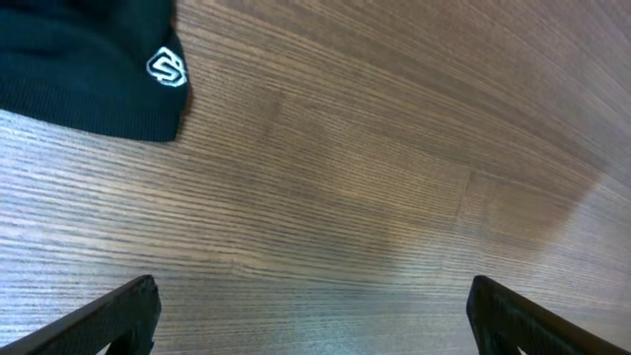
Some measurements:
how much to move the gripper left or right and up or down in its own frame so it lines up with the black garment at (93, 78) Move 8.6 cm left and 5.3 cm up.
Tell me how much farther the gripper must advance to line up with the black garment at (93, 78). The black garment at (93, 78) is 5.8 cm ahead.
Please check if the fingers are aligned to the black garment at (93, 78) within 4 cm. no
